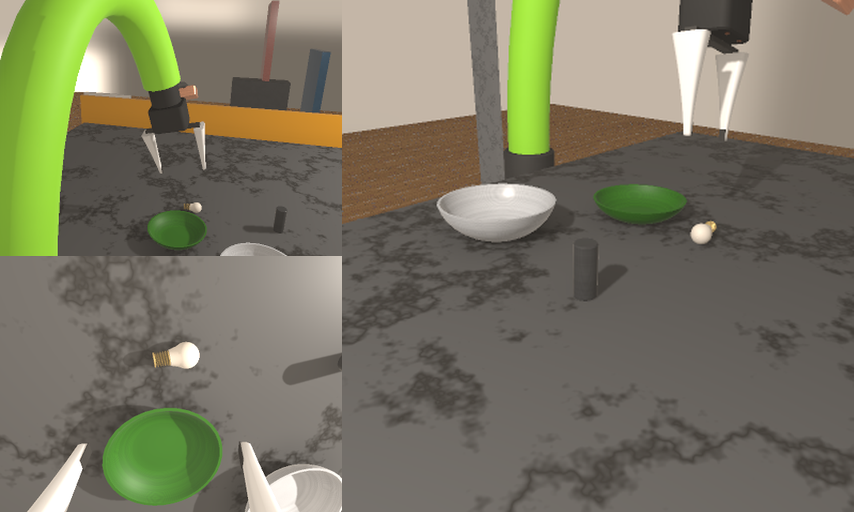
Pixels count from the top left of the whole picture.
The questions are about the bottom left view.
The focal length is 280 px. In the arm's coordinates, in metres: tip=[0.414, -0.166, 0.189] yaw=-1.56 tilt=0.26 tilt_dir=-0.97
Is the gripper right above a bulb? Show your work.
Bulb: pixel (178, 356)
Spot straight below the gripper: (150, 377)
Offset right in the picture ≈ 0.024 m
Offset up in the picture ≈ 0.025 m
Picture right, in the arm's axes = (cos(yaw), sin(yaw)) = (cos(-1.56), sin(-1.56)) = (0.011, -1.000)
Picture up, in the arm's axes = (-sin(yaw), cos(yaw)) = (1.000, 0.011)
Move = offset right × picture right + offset up × picture up = 0.024 × (0.011, -1.000) + 0.025 × (1.000, 0.011) = (0.025, -0.024) m
New position = tip + move = (0.414, -0.166) + (0.025, -0.024) = (0.439, -0.190) m
Distance to move = √(0.025² + (-0.024)²) = 0.035 m
Lined up (within 0.02 m)? 0.035 ≥ 0.02, so no
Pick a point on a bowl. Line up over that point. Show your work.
Bowl: pixel (162, 456)
Spot straight below the gripper: (150, 377)
Offset right in the picture ≈ 0.006 m
Offset up in the picture ≈ -0.091 m
Picture right, in the arm's axes = (cos(yaw), sin(yaw)) = (cos(-1.56), sin(-1.56)) = (0.011, -1.000)
Picture up, in the arm's axes = (-sin(yaw), cos(yaw)) = (1.000, 0.011)
Move = offset right × picture right + offset up × picture up = 0.006 × (0.011, -1.000) + (-0.091) × (1.000, 0.011) = (-0.091, -0.007) m
New position = tip + move = (0.414, -0.166) + (-0.091, -0.007) = (0.323, -0.173) m
Distance to move = √((-0.091)² + (-0.007)²) = 0.091 m
Lined up before the move (within 0.02 m)? 0.091 ≥ 0.02, so no
